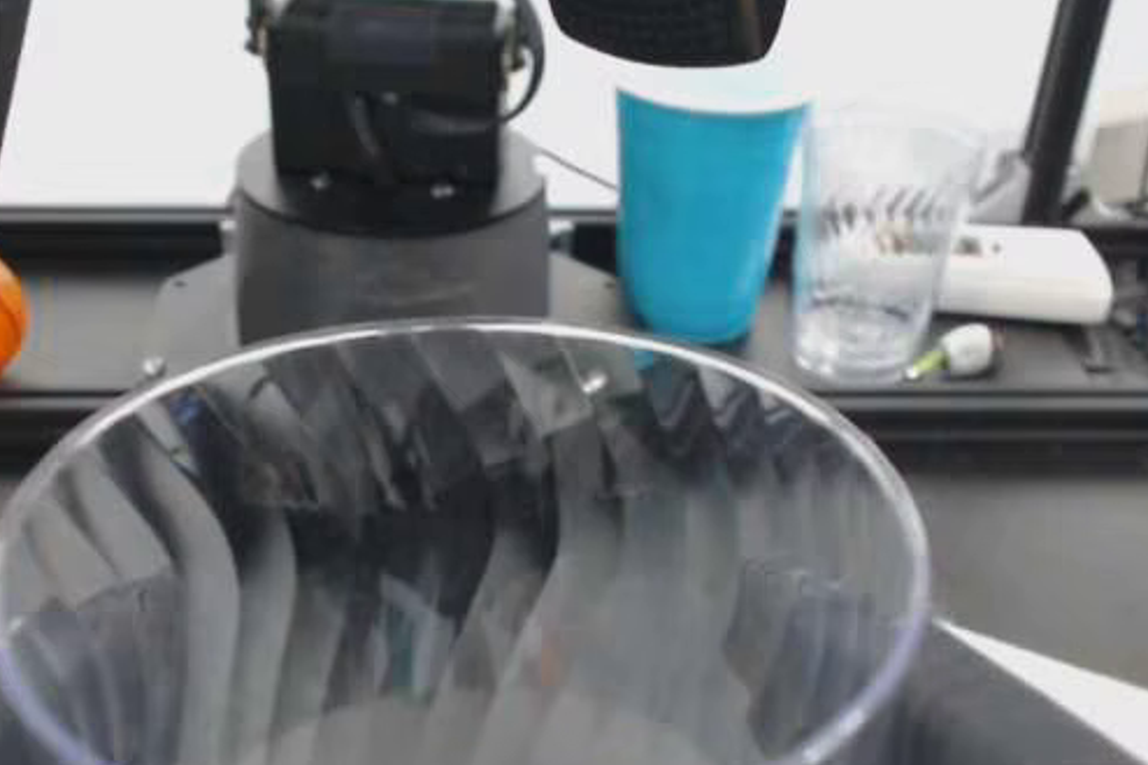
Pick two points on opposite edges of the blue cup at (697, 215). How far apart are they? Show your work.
Real size ≈ 6.7 cm
Edges: (622, 213), (780, 218)
Size in the image = √((780 − 622)² + (218 − 213)²) = 158 px
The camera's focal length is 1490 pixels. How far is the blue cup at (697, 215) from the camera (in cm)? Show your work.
Depth = focal length × real size ÷ size in the image = 1490 × 6.7 ÷ 158 = 63.2 cm
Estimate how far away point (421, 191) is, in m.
0.57
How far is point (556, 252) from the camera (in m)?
0.69
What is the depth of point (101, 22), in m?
0.74
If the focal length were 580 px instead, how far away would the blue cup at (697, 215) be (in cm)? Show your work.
Depth = focal length × real size ÷ size in the image = 580 × 6.7 ÷ 158 = 24.6 cm
